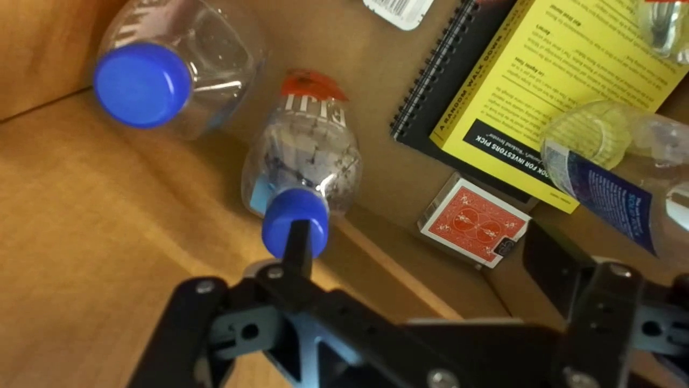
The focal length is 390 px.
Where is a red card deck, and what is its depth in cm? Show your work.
Position in the image: (473, 221)
Opposite edges: (457, 251), (491, 194)
Span in pixels = sqrt((491 - 457)^2 + (251 - 194)^2) = 66 px
Actual span ≈ 6.6 cm
Distance = focal length * actual span / span in pixels = 390 * 6.6 / 66 = 39.0 cm
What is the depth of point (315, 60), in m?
0.32
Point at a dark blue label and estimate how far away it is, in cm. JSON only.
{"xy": [619, 188], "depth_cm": 22.6}
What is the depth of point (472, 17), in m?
0.30
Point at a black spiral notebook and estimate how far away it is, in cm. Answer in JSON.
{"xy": [430, 102], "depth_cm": 32.9}
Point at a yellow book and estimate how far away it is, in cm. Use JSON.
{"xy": [538, 91], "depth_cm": 29.9}
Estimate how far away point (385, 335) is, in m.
0.08
